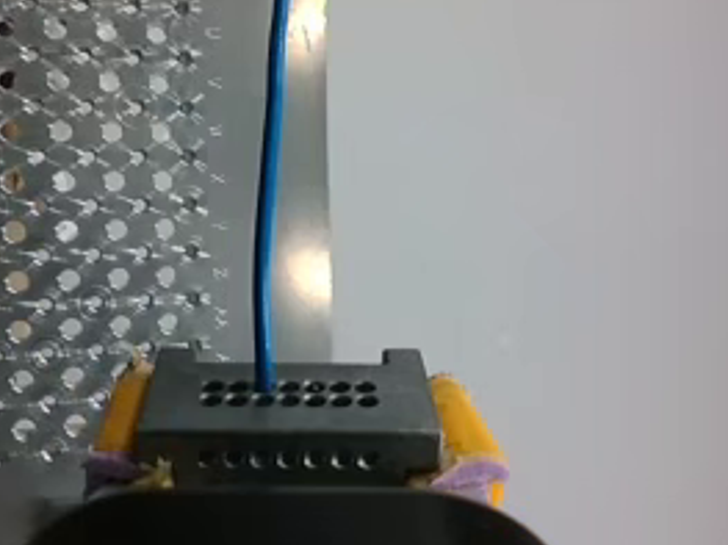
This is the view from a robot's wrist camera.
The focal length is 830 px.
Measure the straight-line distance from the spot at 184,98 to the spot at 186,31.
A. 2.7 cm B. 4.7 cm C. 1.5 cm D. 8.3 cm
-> A
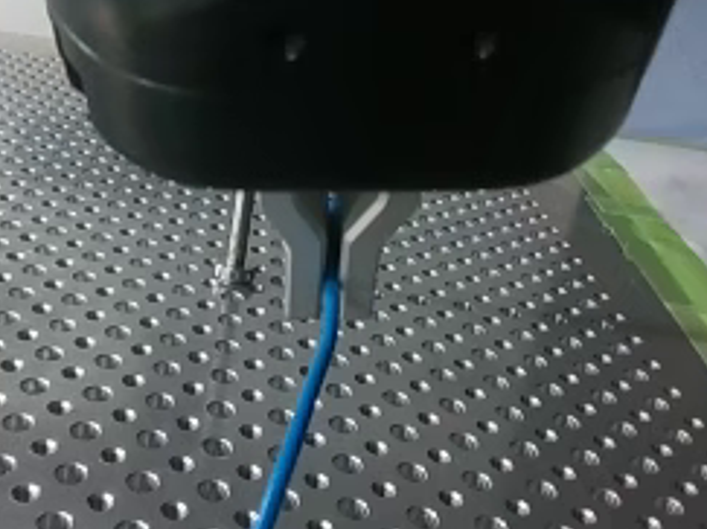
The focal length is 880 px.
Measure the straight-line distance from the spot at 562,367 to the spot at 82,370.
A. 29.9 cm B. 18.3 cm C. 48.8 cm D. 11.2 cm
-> B
